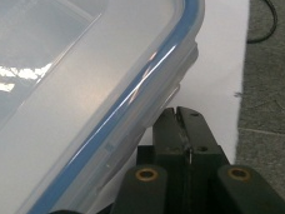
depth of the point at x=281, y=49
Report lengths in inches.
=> Maybe 33.6 in.
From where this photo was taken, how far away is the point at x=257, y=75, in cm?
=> 83.3 cm or so.
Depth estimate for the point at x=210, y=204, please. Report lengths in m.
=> The depth is 0.075 m.
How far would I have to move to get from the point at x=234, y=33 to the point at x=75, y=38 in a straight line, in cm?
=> 10.3 cm or so.
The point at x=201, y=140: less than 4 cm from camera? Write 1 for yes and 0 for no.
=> 0
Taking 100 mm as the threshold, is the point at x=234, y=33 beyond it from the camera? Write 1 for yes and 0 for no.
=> 1
